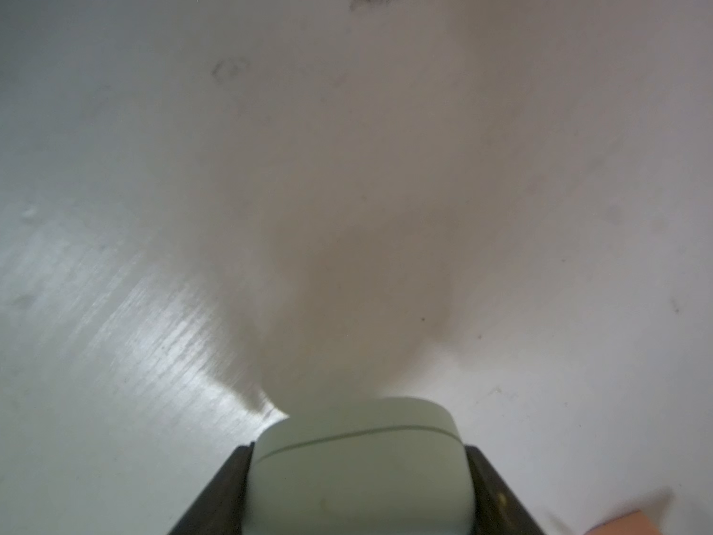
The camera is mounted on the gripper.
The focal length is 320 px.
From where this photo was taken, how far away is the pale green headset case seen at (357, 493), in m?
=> 0.073
